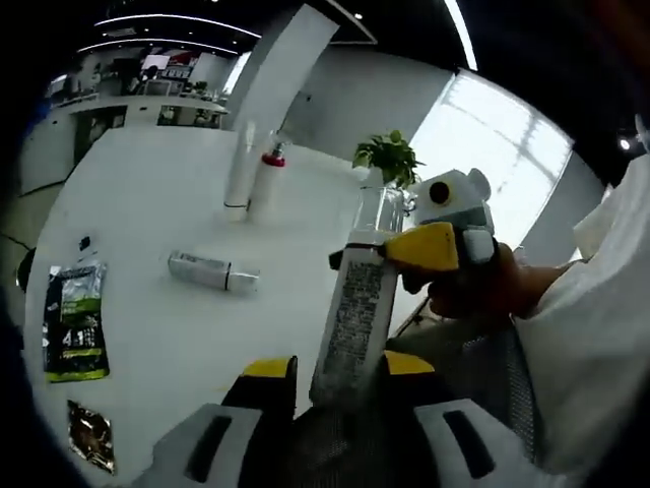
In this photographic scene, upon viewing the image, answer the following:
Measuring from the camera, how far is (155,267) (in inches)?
8.04

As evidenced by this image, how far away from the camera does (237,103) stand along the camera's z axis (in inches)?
80.05

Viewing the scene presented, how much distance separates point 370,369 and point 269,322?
181 millimetres

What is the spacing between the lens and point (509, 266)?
15.6 cm

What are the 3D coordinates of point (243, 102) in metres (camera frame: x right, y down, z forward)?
(-1.138, -1.913, 1.966)

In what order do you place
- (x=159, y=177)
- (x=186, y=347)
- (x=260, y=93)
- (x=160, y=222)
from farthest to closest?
(x=260, y=93) > (x=159, y=177) > (x=160, y=222) > (x=186, y=347)

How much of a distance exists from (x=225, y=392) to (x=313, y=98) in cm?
374.1

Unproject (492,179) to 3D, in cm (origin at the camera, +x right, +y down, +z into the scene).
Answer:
(184.0, -90.3, 189.3)

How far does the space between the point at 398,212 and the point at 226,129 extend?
302.3 cm

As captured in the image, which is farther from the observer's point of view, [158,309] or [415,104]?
[415,104]

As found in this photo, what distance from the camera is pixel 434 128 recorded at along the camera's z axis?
2137 millimetres

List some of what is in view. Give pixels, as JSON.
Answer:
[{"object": "white sleeve", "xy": [590, 305]}]

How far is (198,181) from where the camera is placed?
0.40 m

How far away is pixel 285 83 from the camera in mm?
2104

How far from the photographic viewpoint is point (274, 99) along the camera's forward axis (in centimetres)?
219.4

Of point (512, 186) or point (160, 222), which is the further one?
point (512, 186)

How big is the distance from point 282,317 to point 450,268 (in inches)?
8.26

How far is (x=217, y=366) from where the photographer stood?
0.17m
